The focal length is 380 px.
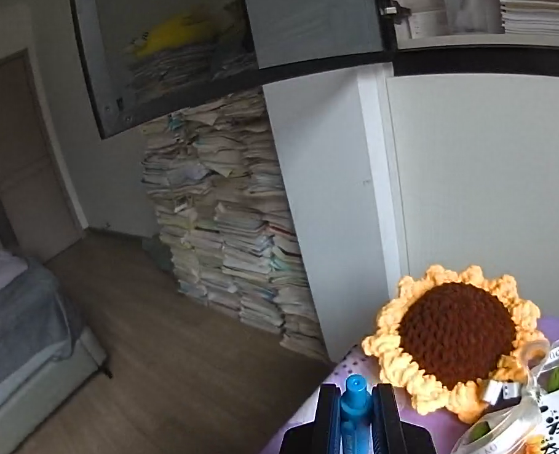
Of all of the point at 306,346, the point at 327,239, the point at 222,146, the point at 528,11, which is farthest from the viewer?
the point at 306,346

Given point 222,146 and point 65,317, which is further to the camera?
point 65,317

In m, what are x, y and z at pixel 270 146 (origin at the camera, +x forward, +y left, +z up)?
(0.944, 0.026, 0.203)

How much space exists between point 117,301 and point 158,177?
885mm

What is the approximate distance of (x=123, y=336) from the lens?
162.0 centimetres

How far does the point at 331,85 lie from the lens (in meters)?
0.661

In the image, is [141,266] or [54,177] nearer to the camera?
[141,266]

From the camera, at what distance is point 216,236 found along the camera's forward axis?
54.03 inches

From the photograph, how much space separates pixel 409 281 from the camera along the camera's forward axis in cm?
46.0

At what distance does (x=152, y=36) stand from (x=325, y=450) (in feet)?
1.349

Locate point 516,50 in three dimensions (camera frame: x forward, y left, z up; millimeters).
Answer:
(480, -357, 309)

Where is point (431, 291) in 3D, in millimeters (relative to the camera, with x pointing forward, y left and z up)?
(413, -177, -73)

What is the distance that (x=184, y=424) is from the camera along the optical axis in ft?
3.497

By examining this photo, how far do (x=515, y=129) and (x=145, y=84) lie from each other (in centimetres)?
53.9

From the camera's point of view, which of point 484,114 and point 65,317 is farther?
point 65,317

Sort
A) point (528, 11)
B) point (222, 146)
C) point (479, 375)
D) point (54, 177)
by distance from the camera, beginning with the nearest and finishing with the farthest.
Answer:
point (479, 375) → point (528, 11) → point (222, 146) → point (54, 177)

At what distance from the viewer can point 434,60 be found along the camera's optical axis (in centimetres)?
58.8

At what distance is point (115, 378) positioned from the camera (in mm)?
1353

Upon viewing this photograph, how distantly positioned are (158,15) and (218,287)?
1251 mm

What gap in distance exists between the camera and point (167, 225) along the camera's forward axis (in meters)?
1.582

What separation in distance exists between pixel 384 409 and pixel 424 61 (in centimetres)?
65.7

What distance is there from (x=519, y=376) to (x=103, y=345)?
1731mm

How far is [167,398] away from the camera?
1190 mm
